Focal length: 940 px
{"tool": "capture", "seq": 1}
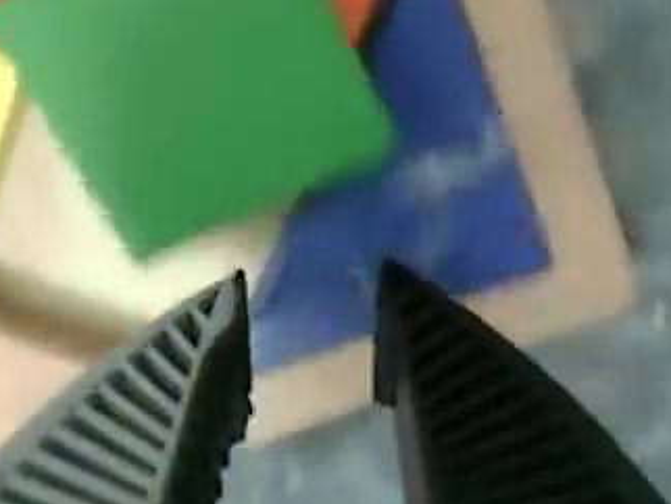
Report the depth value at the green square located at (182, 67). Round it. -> 11 cm
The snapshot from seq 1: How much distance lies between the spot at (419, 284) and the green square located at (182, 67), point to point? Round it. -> 4 cm
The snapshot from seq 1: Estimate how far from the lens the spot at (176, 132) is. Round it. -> 11 cm
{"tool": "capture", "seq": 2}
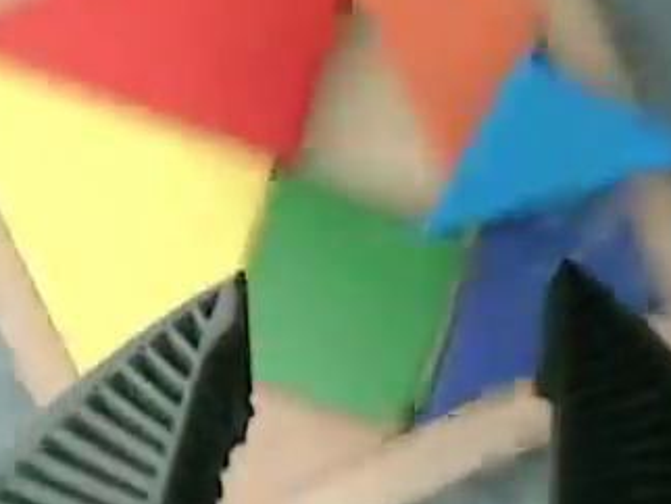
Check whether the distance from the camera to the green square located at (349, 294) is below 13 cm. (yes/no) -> no
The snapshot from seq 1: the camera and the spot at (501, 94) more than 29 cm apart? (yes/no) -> no
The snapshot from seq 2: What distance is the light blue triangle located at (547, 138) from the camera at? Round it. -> 15 cm
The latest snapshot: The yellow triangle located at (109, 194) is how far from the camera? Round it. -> 17 cm
